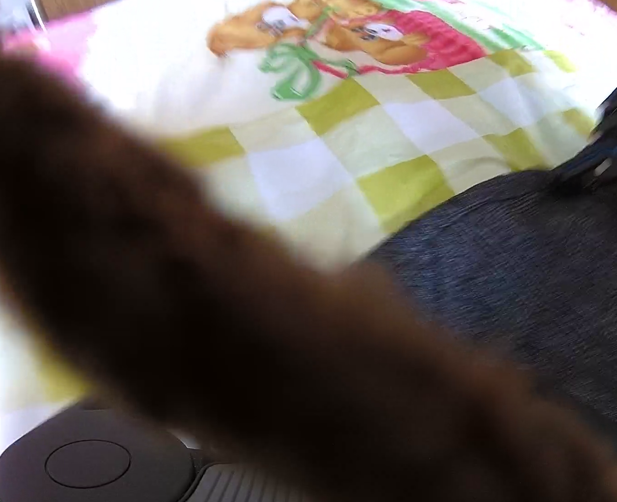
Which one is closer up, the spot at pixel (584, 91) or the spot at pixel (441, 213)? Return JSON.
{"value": "spot at pixel (441, 213)"}

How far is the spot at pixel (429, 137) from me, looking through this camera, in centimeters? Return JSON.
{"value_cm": 21.9}

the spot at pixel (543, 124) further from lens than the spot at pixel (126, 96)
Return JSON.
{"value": false}

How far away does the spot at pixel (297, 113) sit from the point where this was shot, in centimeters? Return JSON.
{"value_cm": 25.0}

